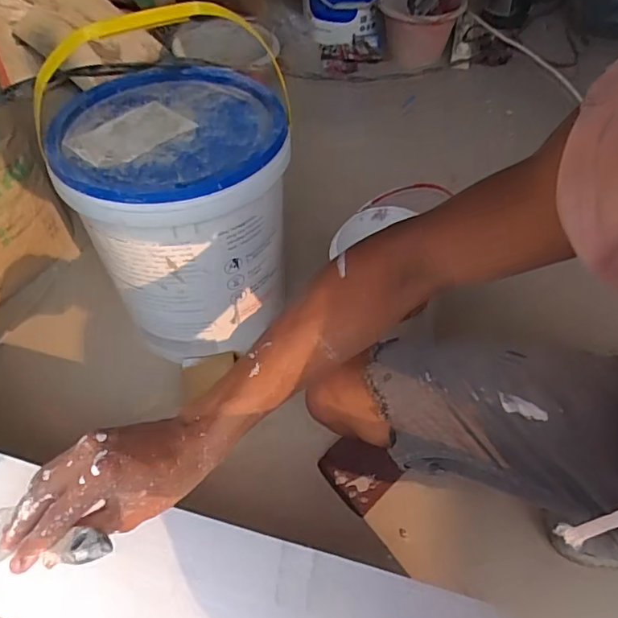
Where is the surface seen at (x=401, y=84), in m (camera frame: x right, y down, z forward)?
(0.233, -0.568, 1.318)

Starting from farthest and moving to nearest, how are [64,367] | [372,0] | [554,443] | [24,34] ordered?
[372,0], [24,34], [64,367], [554,443]

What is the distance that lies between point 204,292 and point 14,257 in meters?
0.414

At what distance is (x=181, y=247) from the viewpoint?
66.3cm

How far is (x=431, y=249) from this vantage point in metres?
0.416

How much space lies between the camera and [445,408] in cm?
55.2

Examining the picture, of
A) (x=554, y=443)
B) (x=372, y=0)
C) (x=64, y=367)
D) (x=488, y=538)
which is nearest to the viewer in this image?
(x=554, y=443)

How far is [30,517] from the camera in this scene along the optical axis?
386mm

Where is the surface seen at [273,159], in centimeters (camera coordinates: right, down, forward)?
(-4.4, -18.4, 64.5)

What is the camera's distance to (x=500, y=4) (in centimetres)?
175.5

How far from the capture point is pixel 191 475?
41.3 centimetres

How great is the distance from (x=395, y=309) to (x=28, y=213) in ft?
2.456

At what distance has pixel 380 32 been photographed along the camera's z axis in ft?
5.676

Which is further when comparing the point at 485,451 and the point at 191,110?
the point at 191,110

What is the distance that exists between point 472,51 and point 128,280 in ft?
4.465

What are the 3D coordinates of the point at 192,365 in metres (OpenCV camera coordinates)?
(-0.187, 0.091, 0.849)

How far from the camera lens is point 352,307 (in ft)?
1.454

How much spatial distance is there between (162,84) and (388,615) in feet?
2.394

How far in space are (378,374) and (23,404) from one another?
57.5 cm

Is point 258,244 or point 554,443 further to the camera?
point 258,244

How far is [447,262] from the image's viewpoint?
408 mm

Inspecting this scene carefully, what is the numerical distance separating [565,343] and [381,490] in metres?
0.315

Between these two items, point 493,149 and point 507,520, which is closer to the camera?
point 507,520
